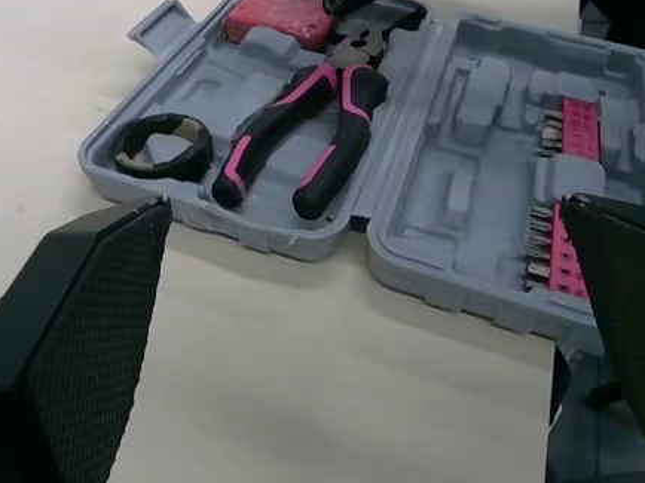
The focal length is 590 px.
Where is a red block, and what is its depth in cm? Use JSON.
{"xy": [283, 5], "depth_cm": 34.6}
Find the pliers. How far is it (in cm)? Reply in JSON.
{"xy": [348, 73], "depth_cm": 29.2}
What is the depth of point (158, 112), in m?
0.279
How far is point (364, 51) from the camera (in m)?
0.311
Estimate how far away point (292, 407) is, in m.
0.195
